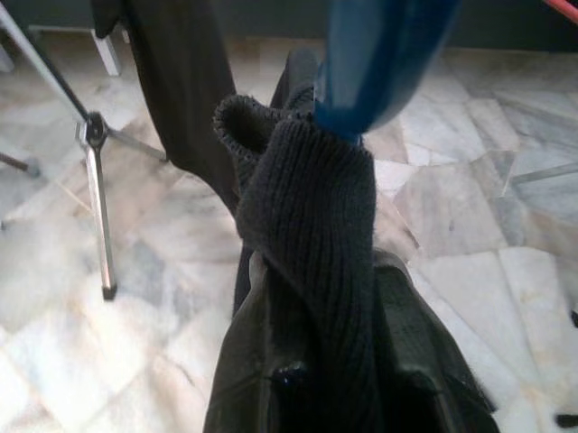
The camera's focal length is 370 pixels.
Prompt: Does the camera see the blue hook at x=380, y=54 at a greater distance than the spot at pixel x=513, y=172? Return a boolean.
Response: False

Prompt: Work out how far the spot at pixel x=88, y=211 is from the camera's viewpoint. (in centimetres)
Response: Somewhere near 99.2 cm.

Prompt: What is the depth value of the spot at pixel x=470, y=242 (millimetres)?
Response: It's 978 mm away.

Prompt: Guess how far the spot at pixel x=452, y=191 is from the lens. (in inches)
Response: It's roughly 42.8 in from the lens.

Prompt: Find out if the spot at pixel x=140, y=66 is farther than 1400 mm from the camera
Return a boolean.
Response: False

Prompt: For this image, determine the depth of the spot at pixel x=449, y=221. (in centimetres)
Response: Close to 101.9 cm.

